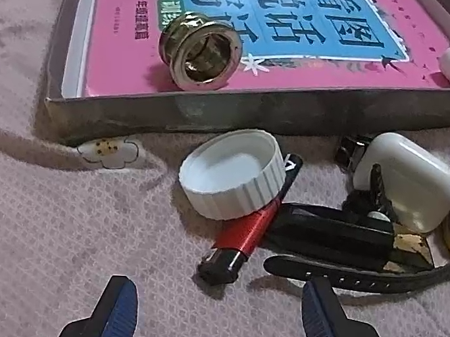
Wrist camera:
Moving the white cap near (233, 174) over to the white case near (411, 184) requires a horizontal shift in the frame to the right.
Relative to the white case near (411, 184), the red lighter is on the left in the image.
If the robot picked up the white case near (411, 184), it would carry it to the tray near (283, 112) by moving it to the left in the frame.
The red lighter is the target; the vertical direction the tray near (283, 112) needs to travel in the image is down.
